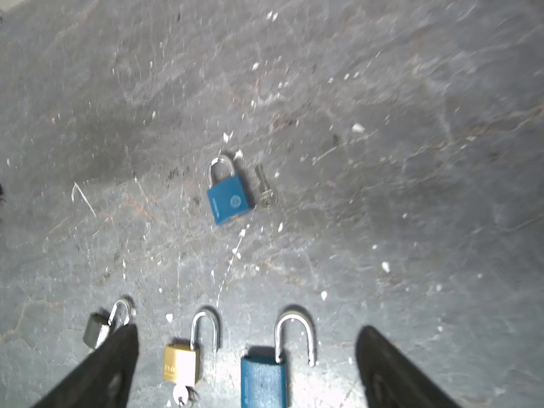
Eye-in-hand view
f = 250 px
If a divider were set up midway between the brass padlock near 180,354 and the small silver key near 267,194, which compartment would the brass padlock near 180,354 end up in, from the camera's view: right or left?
left
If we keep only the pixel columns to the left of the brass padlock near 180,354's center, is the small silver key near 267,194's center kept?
no
